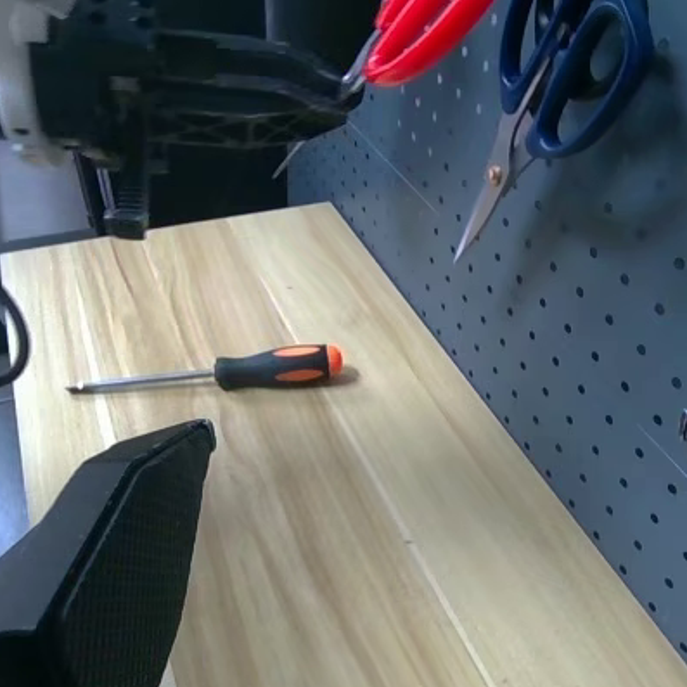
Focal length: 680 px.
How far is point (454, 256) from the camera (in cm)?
46.2
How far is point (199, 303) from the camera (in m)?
0.533
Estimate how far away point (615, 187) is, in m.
0.304
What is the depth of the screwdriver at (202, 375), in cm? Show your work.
Actual size ≈ 18.2 cm
Edges: (70, 391), (341, 360)
Apparent size = √((341 - 70)² + (391 - 360)²) = 273 px
Distance from the camera = focal length · actual size / apparent size = 680 · 18.2 / 273 = 45.3 cm
